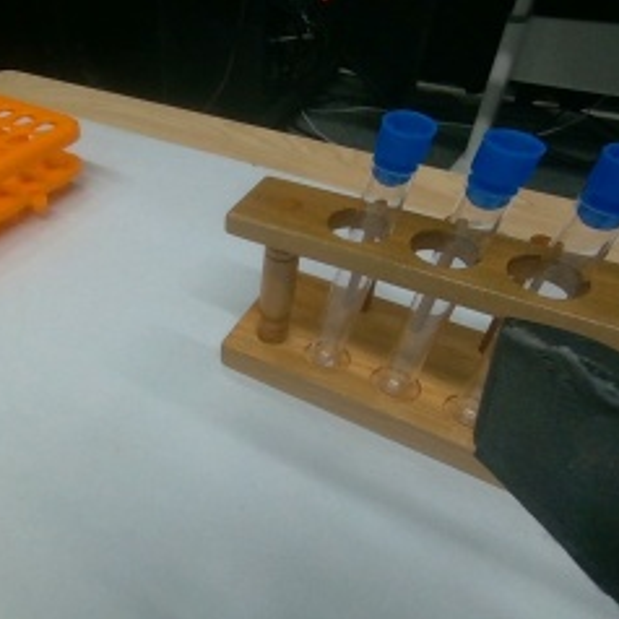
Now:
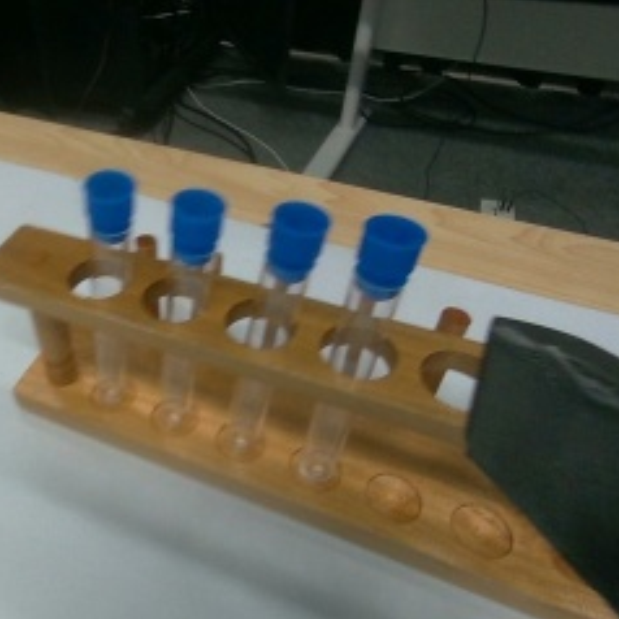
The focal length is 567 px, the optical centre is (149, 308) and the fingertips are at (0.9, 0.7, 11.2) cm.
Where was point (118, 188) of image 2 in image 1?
[419, 124]
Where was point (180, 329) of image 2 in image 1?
[460, 274]
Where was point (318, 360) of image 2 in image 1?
out of view
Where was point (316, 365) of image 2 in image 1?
out of view
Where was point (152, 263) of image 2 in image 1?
[412, 217]
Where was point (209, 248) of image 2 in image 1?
[512, 191]
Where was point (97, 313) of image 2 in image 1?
[366, 254]
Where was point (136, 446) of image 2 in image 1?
[351, 408]
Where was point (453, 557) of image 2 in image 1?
out of view
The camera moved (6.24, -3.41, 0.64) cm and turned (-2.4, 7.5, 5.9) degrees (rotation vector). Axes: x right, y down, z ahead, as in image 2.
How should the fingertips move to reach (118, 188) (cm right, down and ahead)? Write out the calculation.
Match in image 1: (419, 124)
Lens distortion: small
Without the rotation = (419, 124) rotated by (2.4, -7.5, -5.9) degrees = (316, 85)
Disparity in x = 316 - 118 = 198 px
Pixels from centre = 316 - 149 = 167 px
Depth = (focal length * move right - pixels from centre * move ahead) / disparity = (567 * 6.24 - 167 * 0.64) / 198 = (3538.08 - 106.88) / 198 = 3431.2 / 198 = 17.3 cm
Right of the camera = (x - centre x) * depth / focal length = (118 - 149) * 17.3 / 567 = -0.9 cm
Down from the camera = (y - centre y) * depth / focal length = (188 - 308) * 17.3 / 567 = -3.7 cm
Offset = (right, down, depth) - fingertips = (-0.9, -3.7, 17.3) - (0.9, 0.7, 11.2) = (-1.8, -4.4, 6.1) cm
Between the fingers? no
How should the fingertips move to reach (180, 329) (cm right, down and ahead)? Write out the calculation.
Match in image 1: (460, 274)
Lens distortion: small
Without the rotation = (460, 274) rotated by (2.4, -7.5, -5.9) degrees = (365, 226)
Disparity in x = 365 - 180 = 185 px
Pixels from centre = 365 - 149 = 216 px
Depth = (focal length * move right - pixels from centre * move ahead) / disparity = (567 * 6.24 - 216 * 0.64) / 185 = (3538.08 - 138.24) / 185 = 3399.84 / 185 = 18.4 cm
Right of the camera = (x - centre x) * depth / focal length = (180 - 149) * 18.4 / 567 = 1.0 cm
Down from the camera = (y - centre y) * depth / focal length = (329 - 308) * 18.4 / 567 = 0.7 cm
Offset = (right, down, depth) - fingertips = (1.0, 0.7, 18.4) - (0.9, 0.7, 11.2) = (0.1, 0.0, 7.2) cm
Between the fingers? no
